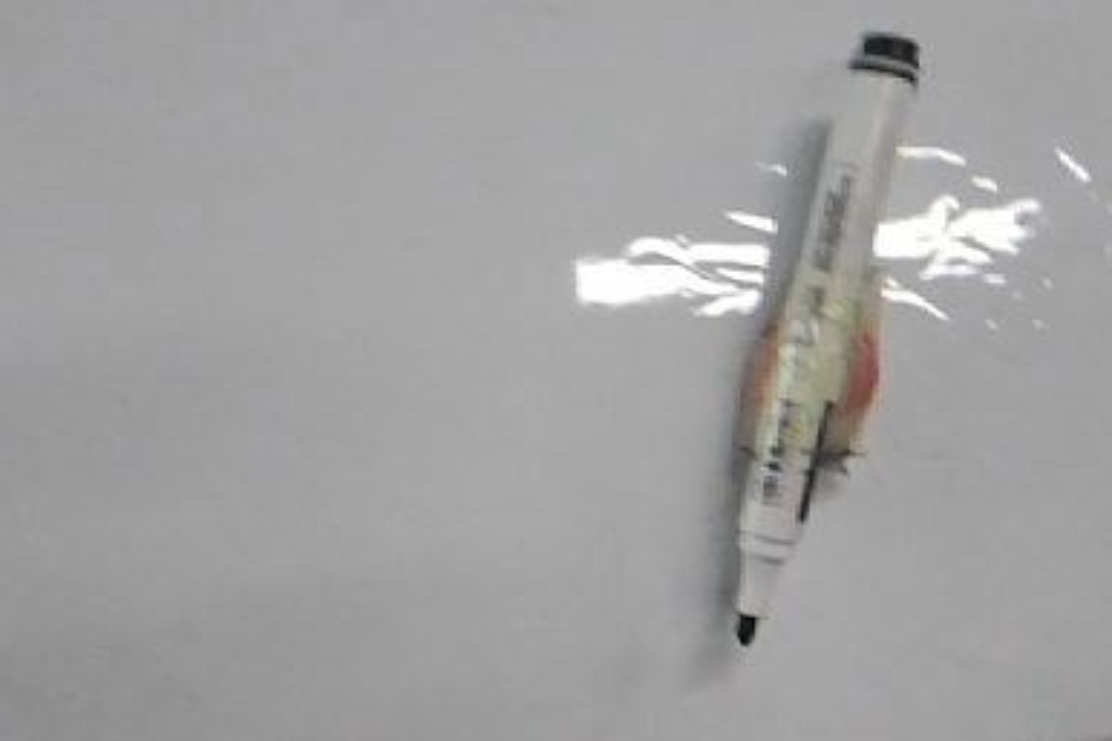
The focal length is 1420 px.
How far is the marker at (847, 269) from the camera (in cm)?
30.5
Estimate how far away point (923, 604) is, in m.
0.34
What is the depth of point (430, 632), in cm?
32.6
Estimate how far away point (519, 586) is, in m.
0.33
